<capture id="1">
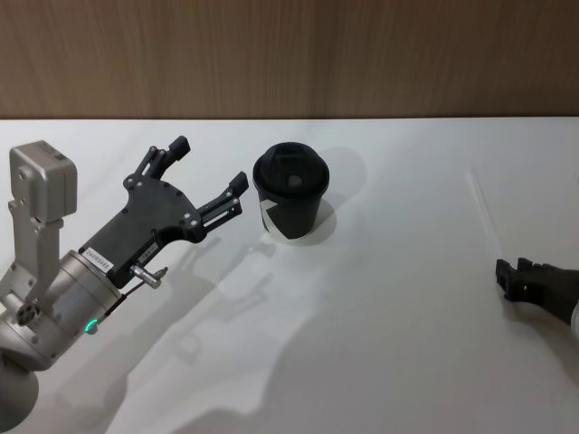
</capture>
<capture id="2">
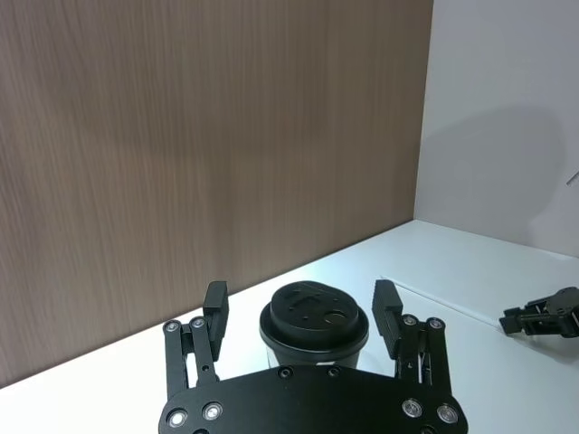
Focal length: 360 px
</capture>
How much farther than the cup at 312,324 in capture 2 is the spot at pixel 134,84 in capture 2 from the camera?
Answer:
Roughly 9.6 cm farther from the camera.
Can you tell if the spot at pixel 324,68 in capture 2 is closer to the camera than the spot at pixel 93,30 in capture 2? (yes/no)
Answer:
No
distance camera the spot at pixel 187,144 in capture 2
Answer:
Roughly 42.2 cm from the viewpoint.
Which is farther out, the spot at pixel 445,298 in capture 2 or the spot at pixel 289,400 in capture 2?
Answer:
That's the spot at pixel 445,298 in capture 2.
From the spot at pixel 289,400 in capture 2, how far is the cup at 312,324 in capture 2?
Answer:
About 16.6 cm apart.
